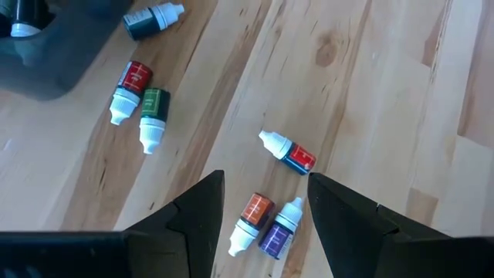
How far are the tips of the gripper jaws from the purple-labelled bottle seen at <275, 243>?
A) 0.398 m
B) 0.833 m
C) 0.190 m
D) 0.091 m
D
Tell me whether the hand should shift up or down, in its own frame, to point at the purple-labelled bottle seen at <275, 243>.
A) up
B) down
B
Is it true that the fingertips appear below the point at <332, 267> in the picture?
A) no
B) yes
A
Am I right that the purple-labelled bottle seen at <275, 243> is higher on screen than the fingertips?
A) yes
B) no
B
